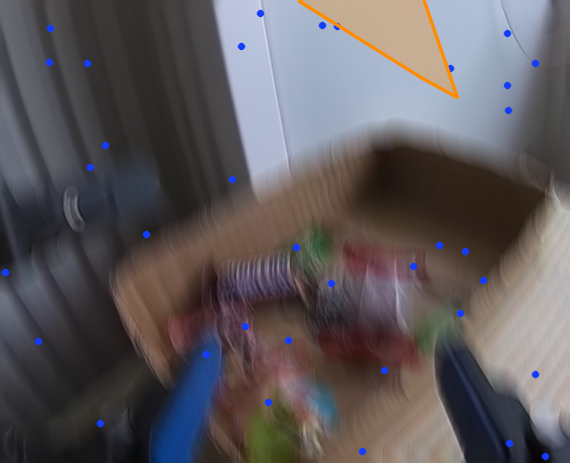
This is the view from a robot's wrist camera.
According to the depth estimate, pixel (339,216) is 34.5 centimeters from the camera.
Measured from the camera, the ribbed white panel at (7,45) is 25.7 centimeters away.
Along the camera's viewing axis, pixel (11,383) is 34.8 centimeters out.
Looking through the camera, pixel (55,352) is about 37.8 centimeters away.
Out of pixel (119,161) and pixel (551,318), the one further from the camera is pixel (119,161).
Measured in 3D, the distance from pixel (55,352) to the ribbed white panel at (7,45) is 29.9 centimeters.
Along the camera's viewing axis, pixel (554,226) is 29.4 centimeters out.
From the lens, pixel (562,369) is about 19.2 centimeters away.
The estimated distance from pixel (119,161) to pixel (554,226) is 38.7 centimeters.
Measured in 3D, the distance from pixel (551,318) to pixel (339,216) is 18.7 centimeters.
